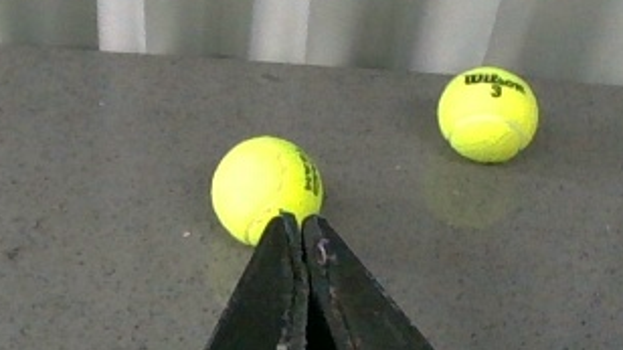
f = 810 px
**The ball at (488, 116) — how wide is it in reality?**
6.7 centimetres

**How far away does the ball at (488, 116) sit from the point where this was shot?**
55.3 centimetres

